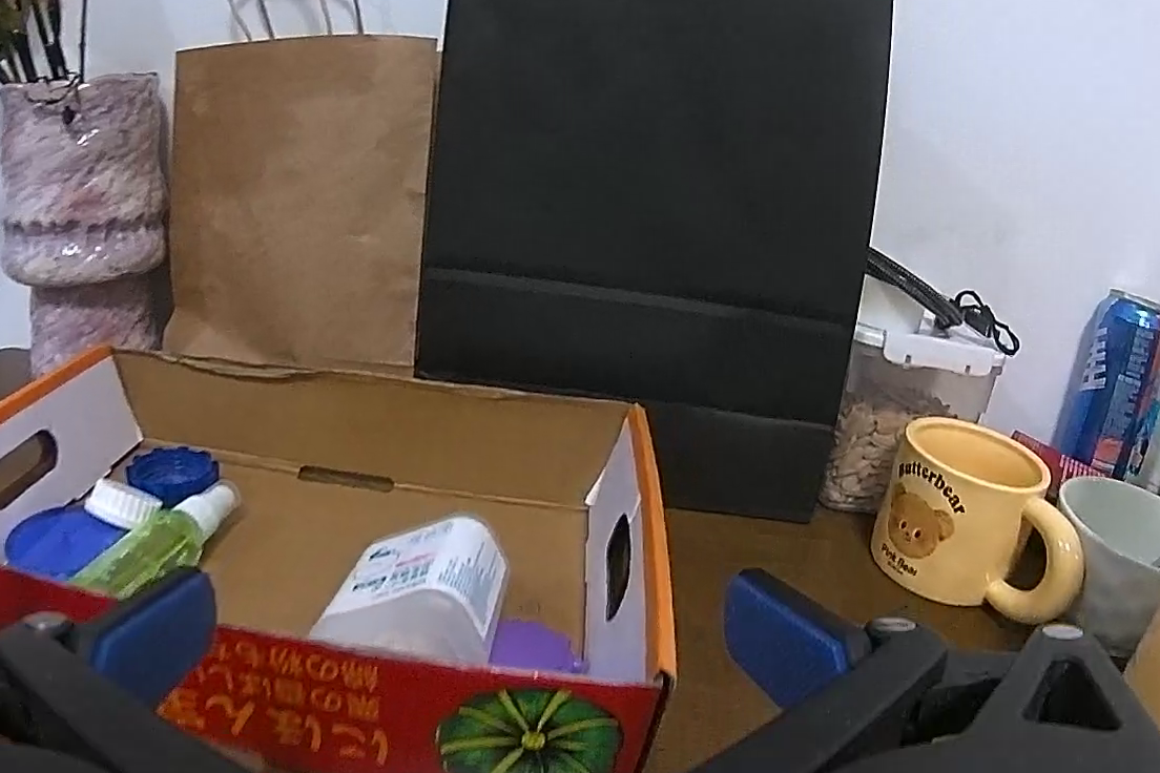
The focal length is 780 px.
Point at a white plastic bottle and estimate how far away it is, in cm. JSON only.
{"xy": [425, 581], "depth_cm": 28.1}
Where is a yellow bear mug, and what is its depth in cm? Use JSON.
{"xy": [967, 515], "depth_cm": 35.1}
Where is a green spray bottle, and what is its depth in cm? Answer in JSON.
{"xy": [149, 543], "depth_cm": 33.5}
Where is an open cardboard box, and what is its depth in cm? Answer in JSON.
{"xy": [429, 723], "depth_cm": 23.4}
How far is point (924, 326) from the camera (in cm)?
43.6
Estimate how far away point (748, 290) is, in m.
0.42
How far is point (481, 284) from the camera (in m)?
0.45
